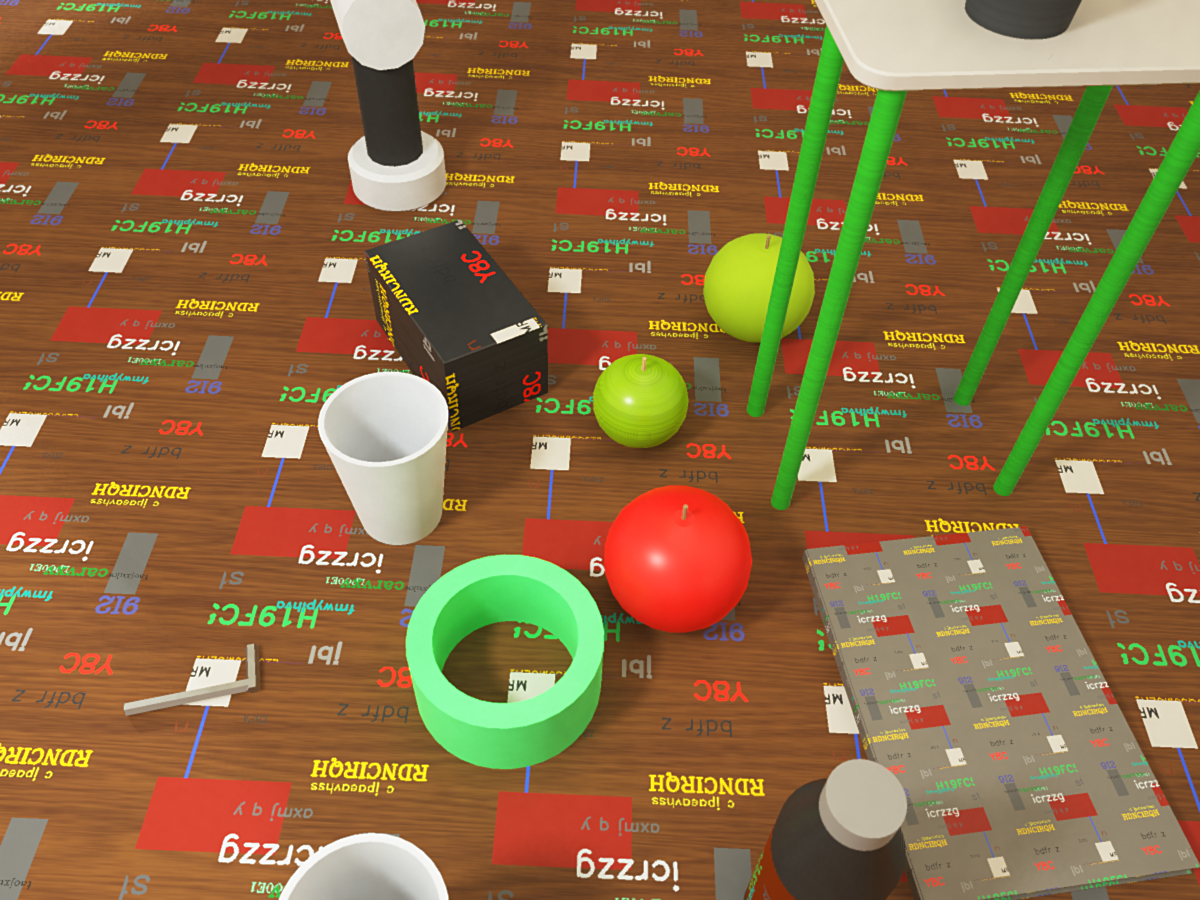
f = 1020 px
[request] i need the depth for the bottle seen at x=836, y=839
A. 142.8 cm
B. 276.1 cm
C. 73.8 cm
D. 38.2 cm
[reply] D
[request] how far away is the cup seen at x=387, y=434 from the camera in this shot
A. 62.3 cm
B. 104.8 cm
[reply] A
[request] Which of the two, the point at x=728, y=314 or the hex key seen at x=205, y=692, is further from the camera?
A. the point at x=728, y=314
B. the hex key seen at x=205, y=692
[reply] A
